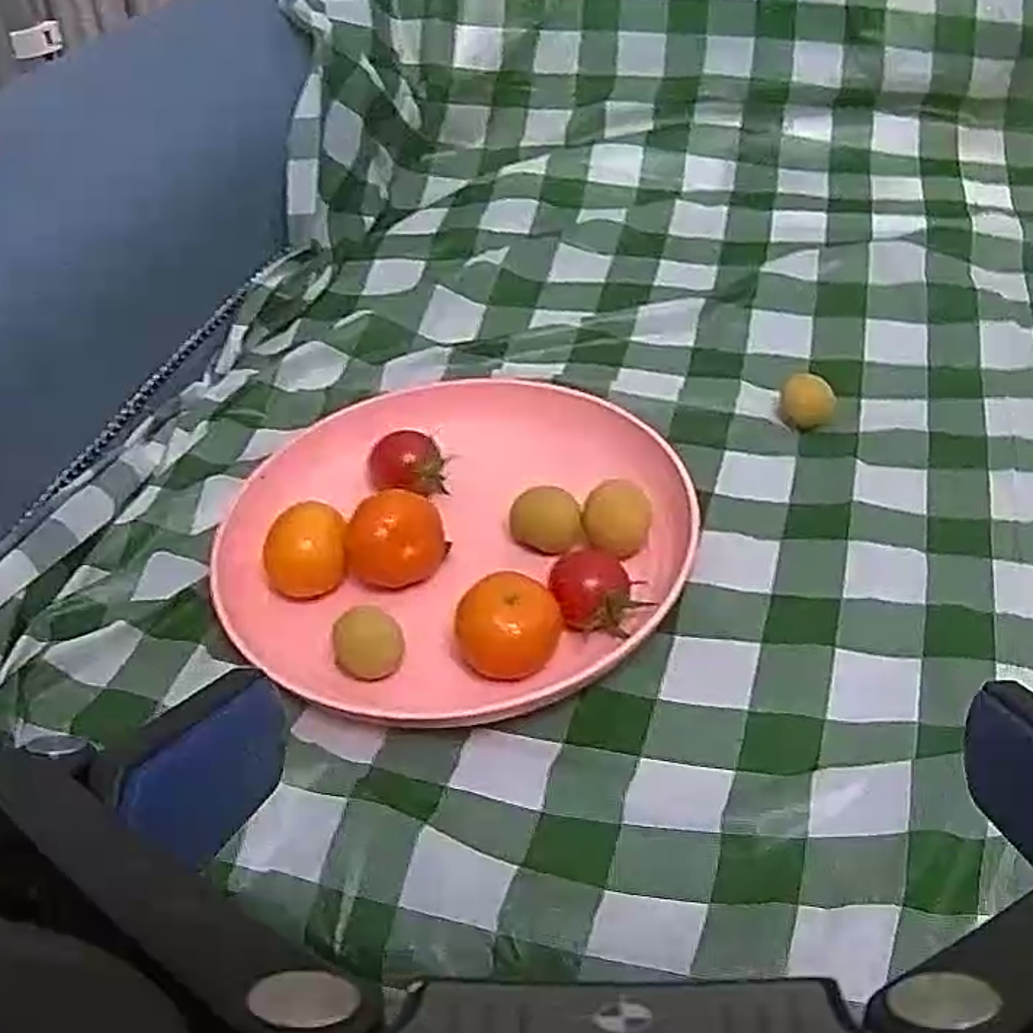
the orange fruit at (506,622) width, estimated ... 4.0 cm
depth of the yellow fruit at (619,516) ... 44.5 cm
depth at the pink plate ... 50.9 cm
